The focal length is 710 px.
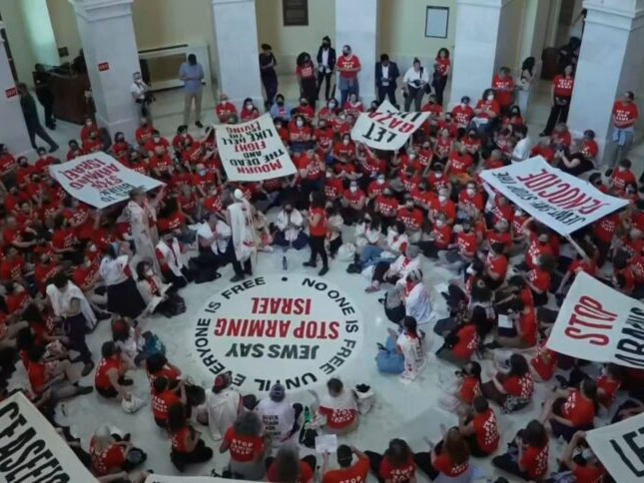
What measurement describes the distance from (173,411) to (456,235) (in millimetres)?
5884

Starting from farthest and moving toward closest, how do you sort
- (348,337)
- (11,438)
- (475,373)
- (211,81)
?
(211,81) > (348,337) > (475,373) > (11,438)

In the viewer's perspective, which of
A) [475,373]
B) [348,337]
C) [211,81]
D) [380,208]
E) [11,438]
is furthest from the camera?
[211,81]

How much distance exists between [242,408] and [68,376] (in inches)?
107

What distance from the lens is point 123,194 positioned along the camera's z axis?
39.2ft

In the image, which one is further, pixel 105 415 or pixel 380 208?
pixel 380 208

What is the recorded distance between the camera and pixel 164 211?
1212cm

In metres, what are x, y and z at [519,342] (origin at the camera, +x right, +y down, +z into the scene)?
(2.66, 1.36, 9.56)

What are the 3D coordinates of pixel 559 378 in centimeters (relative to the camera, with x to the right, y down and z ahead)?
(306, 177, 915)

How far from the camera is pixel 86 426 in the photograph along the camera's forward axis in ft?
29.4

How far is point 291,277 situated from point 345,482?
513 centimetres

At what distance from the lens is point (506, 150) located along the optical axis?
13.5 meters

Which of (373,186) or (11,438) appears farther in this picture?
(373,186)

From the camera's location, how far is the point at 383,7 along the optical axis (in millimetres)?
18599

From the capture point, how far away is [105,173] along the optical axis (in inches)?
490

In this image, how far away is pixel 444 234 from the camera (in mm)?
11541

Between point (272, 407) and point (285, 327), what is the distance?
2.51m

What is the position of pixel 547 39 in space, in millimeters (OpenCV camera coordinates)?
(5660, -5074, 17851)

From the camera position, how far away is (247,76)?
1703cm

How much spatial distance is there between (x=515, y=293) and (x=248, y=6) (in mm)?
10066

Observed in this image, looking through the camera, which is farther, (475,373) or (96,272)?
(96,272)

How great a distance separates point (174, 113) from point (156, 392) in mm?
11120

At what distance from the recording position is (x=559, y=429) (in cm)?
824
